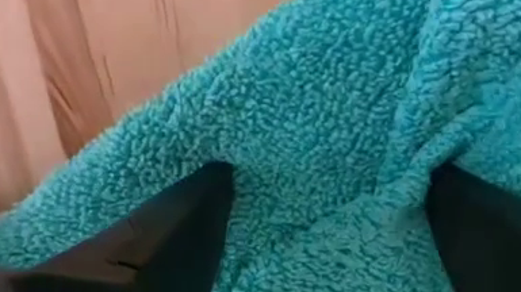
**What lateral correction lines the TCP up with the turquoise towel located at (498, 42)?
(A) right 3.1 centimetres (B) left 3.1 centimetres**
A

